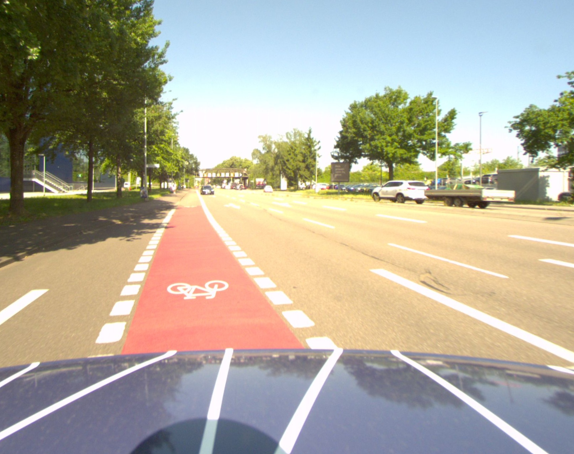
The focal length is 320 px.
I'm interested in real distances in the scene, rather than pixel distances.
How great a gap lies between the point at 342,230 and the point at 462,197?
42.5ft

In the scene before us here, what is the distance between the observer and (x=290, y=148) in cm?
7509

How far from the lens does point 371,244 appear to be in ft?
30.0

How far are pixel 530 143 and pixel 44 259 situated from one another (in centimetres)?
2902

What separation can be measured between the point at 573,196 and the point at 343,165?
78.5 ft

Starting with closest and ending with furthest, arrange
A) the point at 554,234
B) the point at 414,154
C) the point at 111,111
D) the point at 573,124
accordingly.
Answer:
1. the point at 554,234
2. the point at 111,111
3. the point at 573,124
4. the point at 414,154

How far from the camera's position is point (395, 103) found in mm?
42082

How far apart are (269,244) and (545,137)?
74.4 feet

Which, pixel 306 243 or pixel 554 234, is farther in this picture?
pixel 554 234

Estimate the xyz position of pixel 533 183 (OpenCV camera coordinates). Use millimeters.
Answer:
(19543, -3771, 30166)

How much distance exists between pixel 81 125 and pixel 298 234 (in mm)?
13298

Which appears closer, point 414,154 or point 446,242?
point 446,242

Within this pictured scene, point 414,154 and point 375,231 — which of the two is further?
point 414,154

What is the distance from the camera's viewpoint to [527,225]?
12.6m

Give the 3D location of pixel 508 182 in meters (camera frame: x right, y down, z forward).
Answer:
(18.94, -4.16, 32.19)

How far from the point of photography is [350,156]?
46.4 m

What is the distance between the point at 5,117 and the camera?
10.6 meters

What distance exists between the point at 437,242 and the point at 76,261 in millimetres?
9092

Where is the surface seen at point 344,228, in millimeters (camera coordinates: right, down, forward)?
(1879, -4, 12110)

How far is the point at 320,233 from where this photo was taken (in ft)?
35.4

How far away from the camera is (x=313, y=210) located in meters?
19.2

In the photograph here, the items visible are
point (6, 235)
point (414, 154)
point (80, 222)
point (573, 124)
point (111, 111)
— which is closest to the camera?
point (6, 235)

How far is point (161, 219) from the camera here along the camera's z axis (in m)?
15.0
